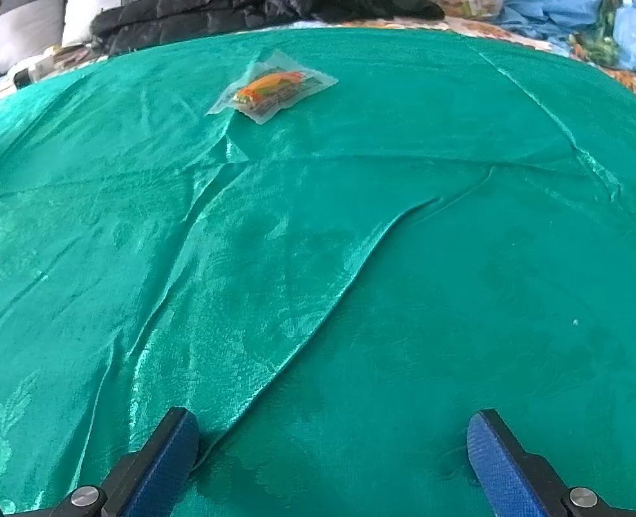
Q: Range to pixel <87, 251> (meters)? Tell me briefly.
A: Looks like 0.176 metres.
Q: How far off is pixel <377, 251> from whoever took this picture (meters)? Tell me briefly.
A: Looks like 0.164 metres.
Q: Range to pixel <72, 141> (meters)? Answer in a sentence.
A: It's roughly 0.273 metres from the lens.
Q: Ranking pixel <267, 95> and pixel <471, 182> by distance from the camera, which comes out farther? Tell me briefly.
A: Pixel <267, 95>, by depth.
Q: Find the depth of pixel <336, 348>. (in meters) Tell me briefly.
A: Somewhere near 0.132 metres.
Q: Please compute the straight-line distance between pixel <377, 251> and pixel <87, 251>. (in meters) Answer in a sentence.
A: That's roughly 0.140 metres.
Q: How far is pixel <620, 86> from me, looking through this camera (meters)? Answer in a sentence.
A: It's 0.393 metres away.
